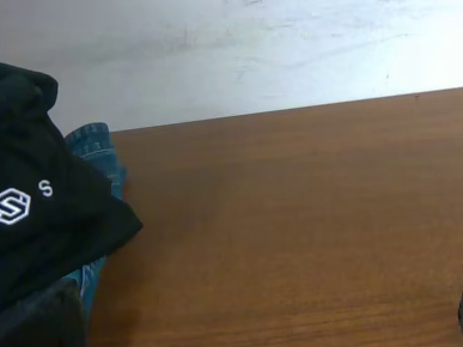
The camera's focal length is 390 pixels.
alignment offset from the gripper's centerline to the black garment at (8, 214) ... Left: 17.1 centimetres, down: 6.8 centimetres
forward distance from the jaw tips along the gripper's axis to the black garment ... 13.6 centimetres
